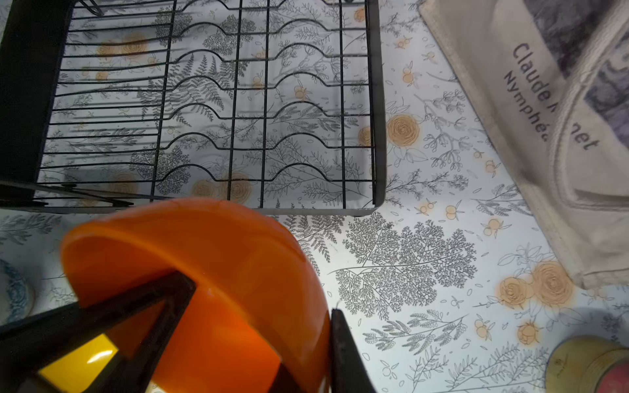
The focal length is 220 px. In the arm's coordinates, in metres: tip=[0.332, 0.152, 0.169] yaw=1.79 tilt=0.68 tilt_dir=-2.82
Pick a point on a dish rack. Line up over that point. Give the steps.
Dish rack: pixel (160, 99)
Going straight down, the gripper lands at: (318, 323)
Gap right in the image: about -0.228 m
Gap up in the image: about 0.212 m
Image right, in the arm's axes = (cos(yaw), sin(yaw)) = (cos(1.79), sin(1.79)) = (-0.217, 0.976)
Image up, in the arm's axes = (-sin(yaw), cos(yaw)) = (-0.976, -0.217)
Move = gap right * image right + gap up * image up = -0.228 * (-0.217, 0.976) + 0.212 * (-0.976, -0.217) = (-0.157, -0.269) m
Target = tip + move = (0.332, 0.152) + (-0.157, -0.269) = (0.175, -0.117) m
Length of the move = sqrt((-0.157)^2 + (-0.269)^2) = 0.311 m
Lined up before moving (within 0.02 m)? 0.311 >= 0.02, so no
